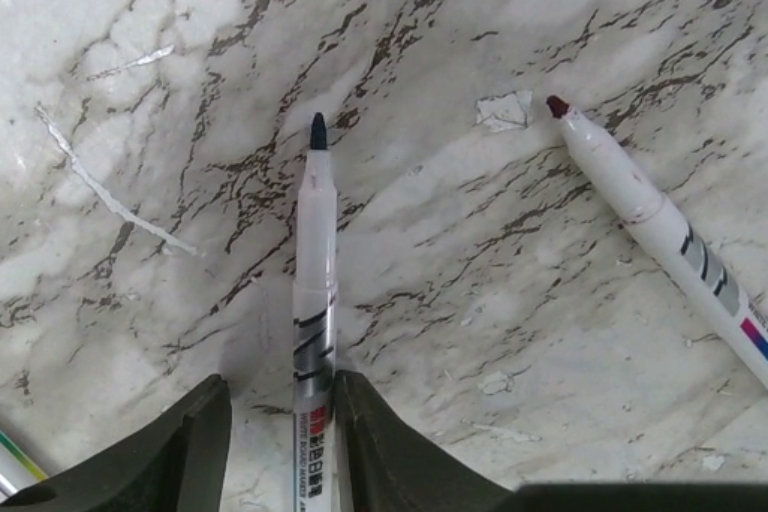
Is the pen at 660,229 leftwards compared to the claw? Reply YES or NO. NO
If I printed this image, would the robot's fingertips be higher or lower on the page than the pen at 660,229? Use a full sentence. The robot's fingertips are lower in the image.
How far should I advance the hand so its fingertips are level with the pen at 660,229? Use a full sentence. Along the gripper's pointing direction, the pen at 660,229 lies ahead of the fingertips by 8 millimetres.
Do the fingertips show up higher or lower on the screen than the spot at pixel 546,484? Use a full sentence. The fingertips are higher in the 2D image.
